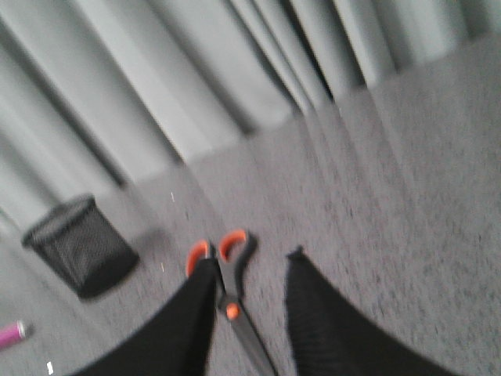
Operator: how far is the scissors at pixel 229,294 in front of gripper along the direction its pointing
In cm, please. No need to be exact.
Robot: 18 centimeters forward.
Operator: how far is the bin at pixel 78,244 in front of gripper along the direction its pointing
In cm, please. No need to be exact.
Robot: 28 centimeters forward.
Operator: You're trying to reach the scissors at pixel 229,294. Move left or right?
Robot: Going by the photo, left.
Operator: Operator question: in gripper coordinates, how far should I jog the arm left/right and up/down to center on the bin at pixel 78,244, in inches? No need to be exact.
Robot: The gripper should go 7 inches left and 6 inches down.
